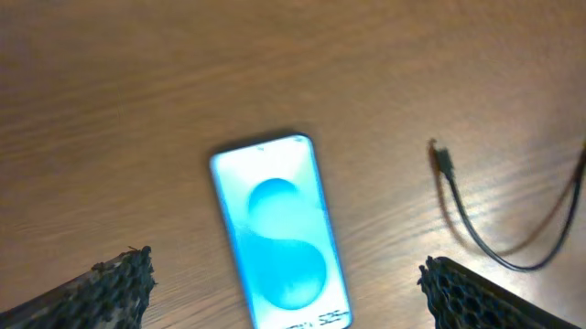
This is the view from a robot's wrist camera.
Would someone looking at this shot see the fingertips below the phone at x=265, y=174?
Yes.
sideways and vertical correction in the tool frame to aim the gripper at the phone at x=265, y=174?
2.0 centimeters to the left, 3.1 centimeters down.
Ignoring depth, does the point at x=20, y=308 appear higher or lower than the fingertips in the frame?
Lower.
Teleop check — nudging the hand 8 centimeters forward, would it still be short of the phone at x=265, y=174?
Yes.
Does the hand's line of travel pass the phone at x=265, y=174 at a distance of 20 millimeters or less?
No.
